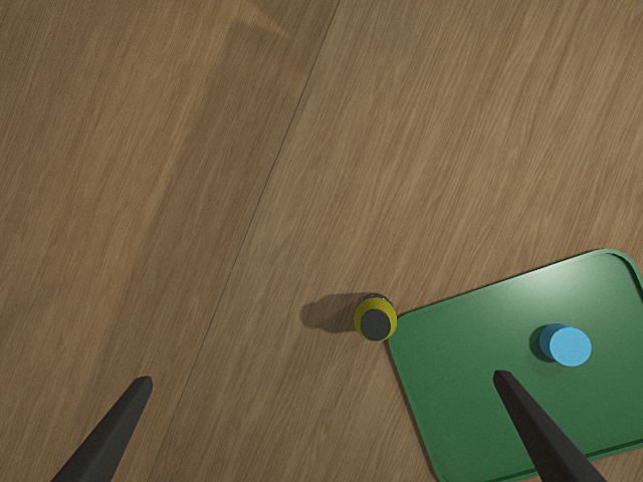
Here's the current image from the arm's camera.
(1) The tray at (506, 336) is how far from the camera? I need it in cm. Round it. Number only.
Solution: 45
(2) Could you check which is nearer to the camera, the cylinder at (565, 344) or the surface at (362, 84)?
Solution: cylinder at (565, 344)
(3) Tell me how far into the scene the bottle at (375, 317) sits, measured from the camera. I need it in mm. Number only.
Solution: 366
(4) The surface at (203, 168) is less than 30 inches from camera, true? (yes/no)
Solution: No.
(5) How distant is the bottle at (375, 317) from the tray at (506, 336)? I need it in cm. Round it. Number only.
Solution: 19
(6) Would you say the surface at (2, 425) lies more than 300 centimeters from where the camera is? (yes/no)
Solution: No.
